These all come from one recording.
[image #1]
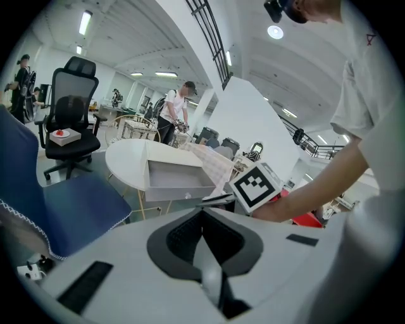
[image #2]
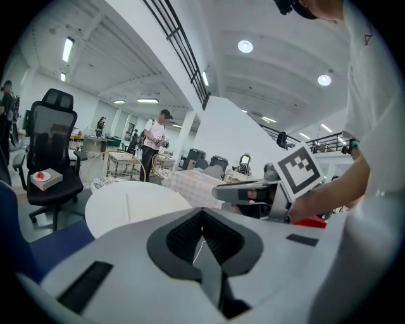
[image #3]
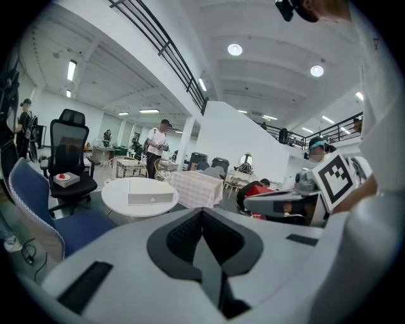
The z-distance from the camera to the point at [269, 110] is 19 feet.
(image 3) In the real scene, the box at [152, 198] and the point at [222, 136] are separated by 13 feet, point to point.
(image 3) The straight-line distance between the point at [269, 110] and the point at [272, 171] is 18 feet.
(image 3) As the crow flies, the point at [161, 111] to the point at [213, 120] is 8 feet.
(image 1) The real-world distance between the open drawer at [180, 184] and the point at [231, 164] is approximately 4 feet.
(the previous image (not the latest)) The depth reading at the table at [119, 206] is 1 foot.
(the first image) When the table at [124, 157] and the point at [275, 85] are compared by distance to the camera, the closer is the table at [124, 157].
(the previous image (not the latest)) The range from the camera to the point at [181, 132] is 10 feet.
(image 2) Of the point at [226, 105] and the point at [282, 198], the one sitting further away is the point at [226, 105].
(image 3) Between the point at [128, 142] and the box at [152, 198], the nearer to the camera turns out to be the box at [152, 198].
